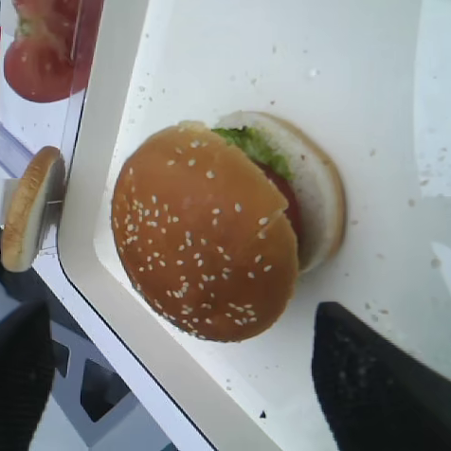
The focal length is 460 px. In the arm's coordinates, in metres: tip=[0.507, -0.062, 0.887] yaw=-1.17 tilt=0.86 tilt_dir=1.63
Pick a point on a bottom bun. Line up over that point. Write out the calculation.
Bottom bun: pixel (316, 183)
Spot straight below the gripper: (373, 269)
Gap right in the picture: about -0.018 m
Gap up in the picture: about 0.036 m
Picture right, in the arm's axes = (cos(yaw), sin(yaw)) = (cos(-1.17), sin(-1.17)) = (0.390, -0.921)
Picture up, in the arm's axes = (-sin(yaw), cos(yaw)) = (0.921, 0.390)
Move = gap right * picture right + gap up * picture up = -0.018 * (0.390, -0.921) + 0.036 * (0.921, 0.390) = (0.026, 0.031) m
New position = tip + move = (0.507, -0.062) + (0.026, 0.031) = (0.533, -0.031) m
Distance to move = sqrt(0.026^2 + 0.031^2) = 0.040 m
Lined up before the move (within 0.02 m)? 0.040 >= 0.02, so no
